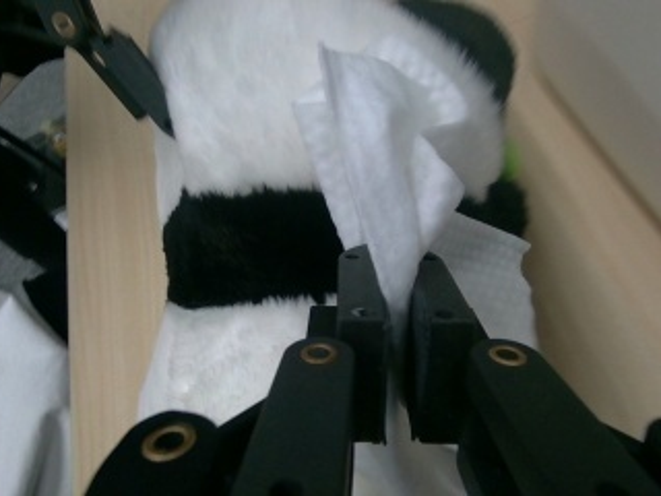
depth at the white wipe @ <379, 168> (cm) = 9.4
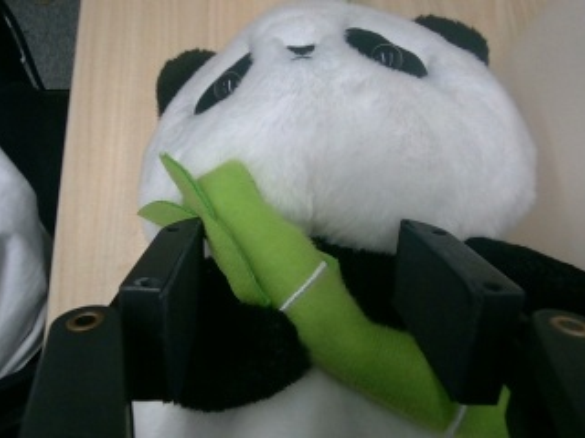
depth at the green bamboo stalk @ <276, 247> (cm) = 9.2
